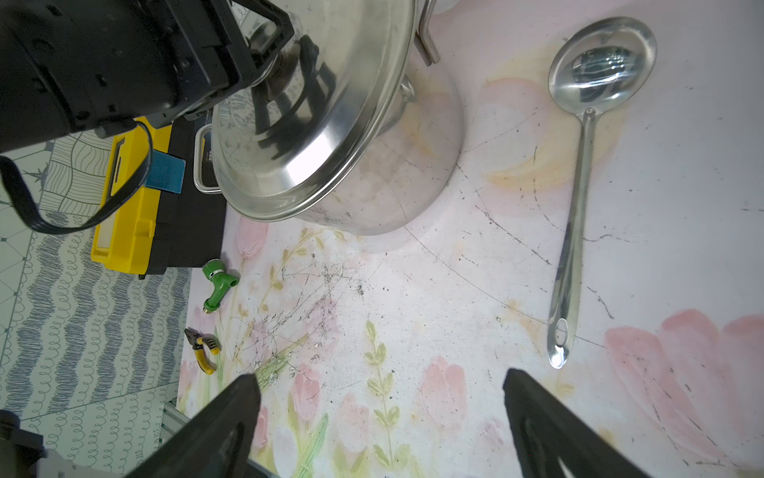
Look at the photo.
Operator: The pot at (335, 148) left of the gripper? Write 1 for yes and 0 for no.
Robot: 1
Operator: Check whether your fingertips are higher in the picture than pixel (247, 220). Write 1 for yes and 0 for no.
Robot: 0
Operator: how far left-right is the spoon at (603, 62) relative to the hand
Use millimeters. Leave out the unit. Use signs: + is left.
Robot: -189
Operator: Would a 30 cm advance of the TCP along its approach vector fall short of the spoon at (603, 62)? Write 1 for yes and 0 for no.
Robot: 0
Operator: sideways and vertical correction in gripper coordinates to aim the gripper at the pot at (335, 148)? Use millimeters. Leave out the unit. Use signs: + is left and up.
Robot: 34, 52
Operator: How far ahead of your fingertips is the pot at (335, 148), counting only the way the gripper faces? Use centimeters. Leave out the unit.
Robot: 14.3
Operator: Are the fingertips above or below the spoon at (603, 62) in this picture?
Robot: below
